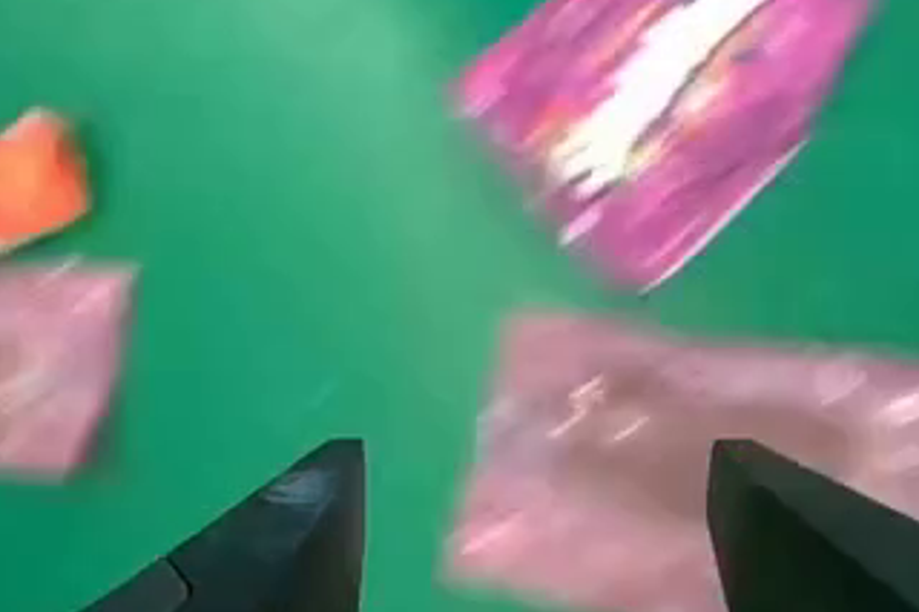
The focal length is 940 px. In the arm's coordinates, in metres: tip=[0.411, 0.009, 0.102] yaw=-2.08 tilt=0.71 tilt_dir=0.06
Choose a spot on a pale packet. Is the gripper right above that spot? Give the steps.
Pale packet: at (627, 458)
Spot straight below the gripper: (724, 515)
Gap right in the image ≈ -0.019 m
Gap up in the image ≈ 0.013 m
Image right, in the arm's axes = (cos(yaw), sin(yaw)) = (cos(-2.08), sin(-2.08)) = (-0.487, -0.873)
Image up, in the arm's axes = (-sin(yaw), cos(yaw)) = (0.873, -0.487)
Move = gap right × image right + gap up × image up = -0.019 × (-0.487, -0.873) + 0.013 × (0.873, -0.487) = (0.021, 0.010) m
New position = tip + move = (0.411, 0.009) + (0.021, 0.010) = (0.432, 0.019) m
Distance to move = √(0.021² + 0.010²) = 0.023 m
Lined up (within 0.02 m)? 0.023 ≥ 0.02, so no
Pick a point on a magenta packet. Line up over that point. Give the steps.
Magenta packet: at (664, 79)
Spot straight below the gripper: (724, 515)
Gap right in the image ≈ -0.005 m
Gap up in the image ≈ 0.095 m
Image right, in the arm's axes = (cos(yaw), sin(yaw)) = (cos(-2.08), sin(-2.08)) = (-0.487, -0.873)
Image up, in the arm's axes = (-sin(yaw), cos(yaw)) = (0.873, -0.487)
Move = gap right × image right + gap up × image up = -0.005 × (-0.487, -0.873) + 0.095 × (0.873, -0.487) = (0.085, -0.042) m
New position = tip + move = (0.411, 0.009) + (0.085, -0.042) = (0.496, -0.033) m
Distance to move = √(0.085² + (-0.042)²) = 0.095 m
Already lined up (within 0.02 m)? 0.095 ≥ 0.02, so no
